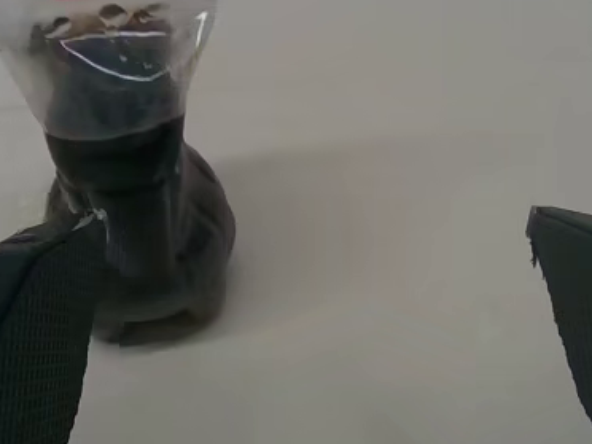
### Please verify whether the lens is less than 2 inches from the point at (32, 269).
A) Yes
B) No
B)

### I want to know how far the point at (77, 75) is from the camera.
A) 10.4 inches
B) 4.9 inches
B)

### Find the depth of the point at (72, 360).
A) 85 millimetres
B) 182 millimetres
A)

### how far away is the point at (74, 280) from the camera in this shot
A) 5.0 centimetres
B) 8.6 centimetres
B)

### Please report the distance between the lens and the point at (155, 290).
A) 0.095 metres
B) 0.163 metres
B)

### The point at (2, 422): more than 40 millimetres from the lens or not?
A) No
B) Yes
B)

